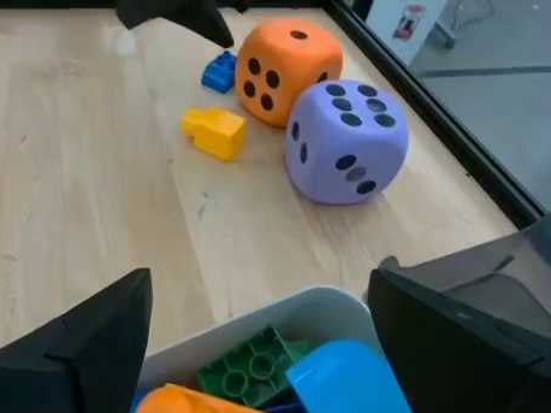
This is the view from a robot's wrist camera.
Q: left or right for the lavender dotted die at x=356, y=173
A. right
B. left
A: A.
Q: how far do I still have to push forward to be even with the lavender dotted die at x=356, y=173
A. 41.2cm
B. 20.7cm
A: B.
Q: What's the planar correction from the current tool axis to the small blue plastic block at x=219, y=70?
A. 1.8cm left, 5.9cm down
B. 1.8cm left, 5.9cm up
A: B.
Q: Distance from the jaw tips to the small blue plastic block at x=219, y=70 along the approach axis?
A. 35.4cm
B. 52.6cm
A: A.
